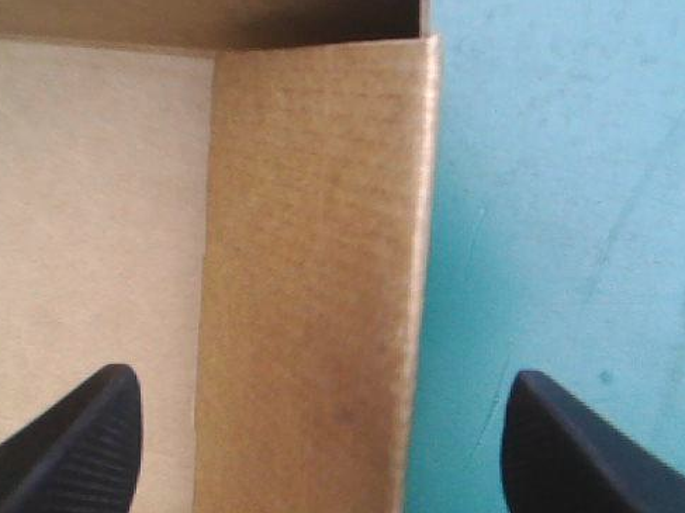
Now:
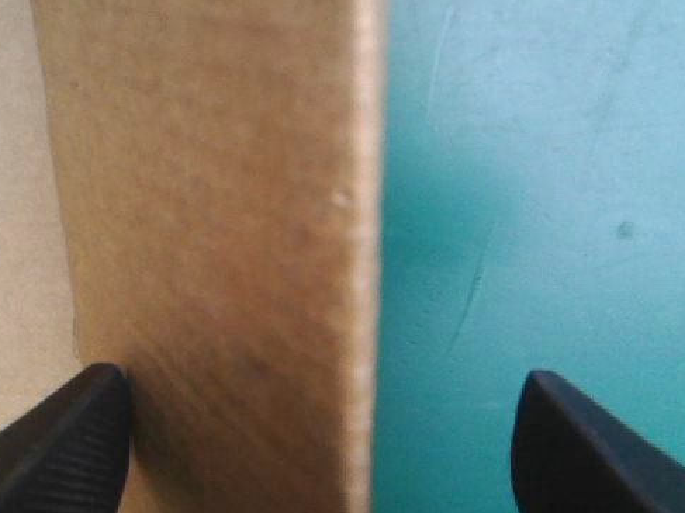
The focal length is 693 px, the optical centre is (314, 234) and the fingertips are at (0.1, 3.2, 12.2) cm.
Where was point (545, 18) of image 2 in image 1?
[549, 222]
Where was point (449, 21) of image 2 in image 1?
[481, 217]
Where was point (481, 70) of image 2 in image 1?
[502, 252]
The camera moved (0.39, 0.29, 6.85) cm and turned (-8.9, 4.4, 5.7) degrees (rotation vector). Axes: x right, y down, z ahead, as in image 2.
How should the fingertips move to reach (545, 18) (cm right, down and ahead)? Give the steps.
Same point in image 1: (549, 222)
Lens distortion: small
Without the rotation = (549, 222) rotated by (8.9, -4.4, -5.7) degrees = (487, 94)
Parallax in y = 94 - 18 = 76 px
Pixels from centre = 94 - 234 = -140 px
Depth = (focal length × move down - pixels from centre × move ahead) / parallax = (693 × 0.29 - (-140) × 6.85) / 76 = (200.97 - (-959)) / 76 = 1159.97 / 76 = 15.3 cm
Right of the camera = (x - centre x) × depth / focal length = (545 - 314) × 15.3 / 693 = 5.1 cm
Down from the camera = (y - centre y) × depth / focal length = (18 - 234) × 15.3 / 693 = -4.8 cm
Offset = (right, down, depth) - fingertips = (5.1, -4.8, 15.3) - (0.1, 3.2, 12.2) = (5.0, -8.0, 3.1) cm
Between the fingers? no
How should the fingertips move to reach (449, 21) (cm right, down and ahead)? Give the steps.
Same point in image 1: (481, 217)
Lens distortion: small
Without the rotation = (481, 217) rotated by (8.9, -4.4, -5.7) degrees = (420, 95)
Parallax in y = 95 - 21 = 74 px
Pixels from centre = 95 - 234 = -139 px
Depth = (focal length × move down - pixels from centre × move ahead) / parallax = (693 × 0.29 - (-139) × 6.85) / 74 = (200.97 - (-952.15)) / 74 = 1153.12 / 74 = 15.6 cm
Right of the camera = (x - centre x) × depth / focal length = (449 - 314) × 15.6 / 693 = 3.0 cm
Down from the camera = (y - centre y) × depth / focal length = (21 - 234) × 15.6 / 693 = -4.8 cm
Offset = (right, down, depth) - fingertips = (3.0, -4.8, 15.6) - (0.1, 3.2, 12.2) = (2.9, -8.0, 3.4) cm
Between the fingers? no
